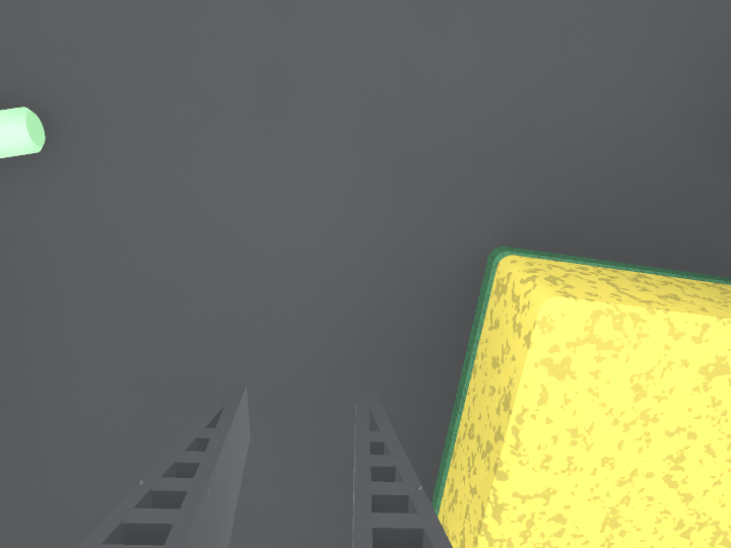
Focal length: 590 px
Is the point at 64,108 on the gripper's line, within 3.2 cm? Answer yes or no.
No.
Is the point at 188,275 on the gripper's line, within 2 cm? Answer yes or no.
No.
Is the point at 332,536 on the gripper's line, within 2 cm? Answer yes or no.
No.
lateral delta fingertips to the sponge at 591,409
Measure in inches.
2.1 in right.
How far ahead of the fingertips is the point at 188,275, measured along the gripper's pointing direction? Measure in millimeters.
~23 mm.
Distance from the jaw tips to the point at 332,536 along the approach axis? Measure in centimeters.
~1.5 cm.
